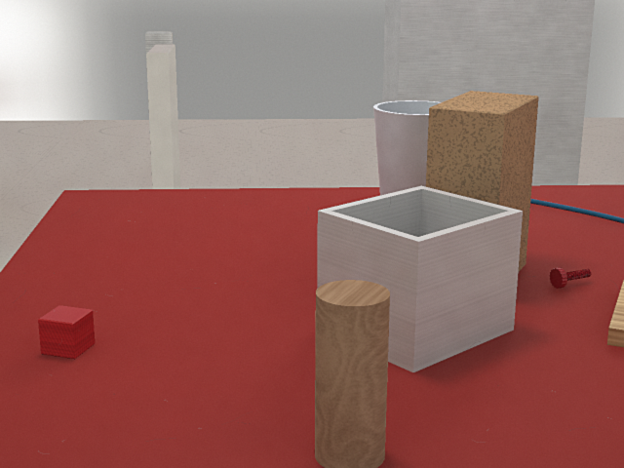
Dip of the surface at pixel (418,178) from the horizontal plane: 84°
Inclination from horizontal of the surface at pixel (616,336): 90°
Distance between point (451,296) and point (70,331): 218 millimetres
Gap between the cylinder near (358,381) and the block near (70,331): 168 millimetres
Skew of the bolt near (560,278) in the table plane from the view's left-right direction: 24°
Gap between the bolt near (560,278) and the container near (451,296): 81 millimetres
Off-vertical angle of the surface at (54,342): 0°
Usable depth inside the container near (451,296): 71 millimetres
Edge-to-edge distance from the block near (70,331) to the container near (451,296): 134 millimetres
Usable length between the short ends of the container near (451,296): 81 millimetres
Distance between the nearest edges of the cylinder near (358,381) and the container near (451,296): 80 millimetres
